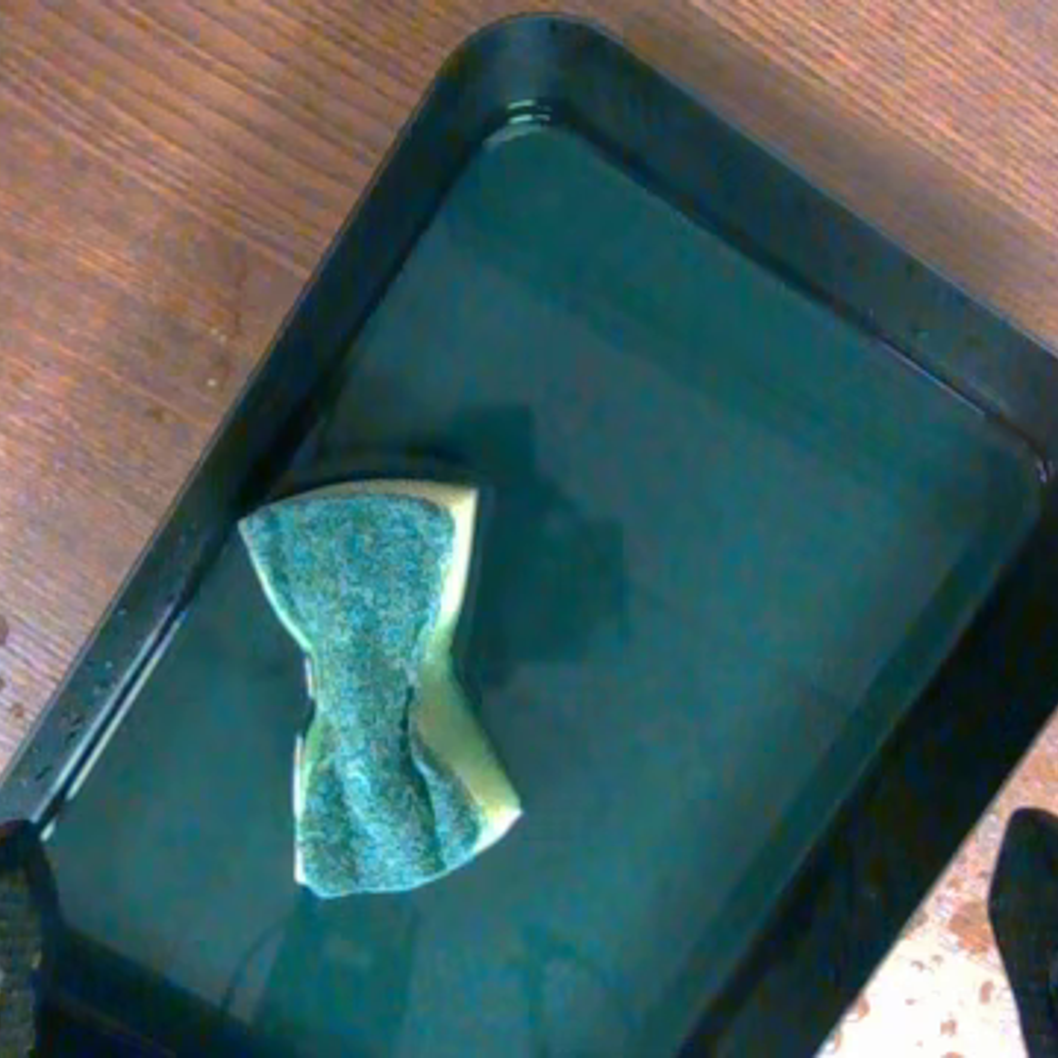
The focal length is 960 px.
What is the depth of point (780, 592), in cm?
24.7
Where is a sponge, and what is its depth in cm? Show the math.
Location: (362, 545)
Edges: (355, 482), (413, 886)
Size in the image = √((413 − 355)² + (886 − 482)²) = 408 px
True size ≈ 9.4 cm
Distance from the camera = focal length × true size ÷ size in the image = 960 × 9.4 ÷ 408 = 22.1 cm
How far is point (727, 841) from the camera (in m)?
0.252
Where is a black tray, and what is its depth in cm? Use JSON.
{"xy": [833, 512], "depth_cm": 24.6}
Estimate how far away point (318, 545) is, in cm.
21.1
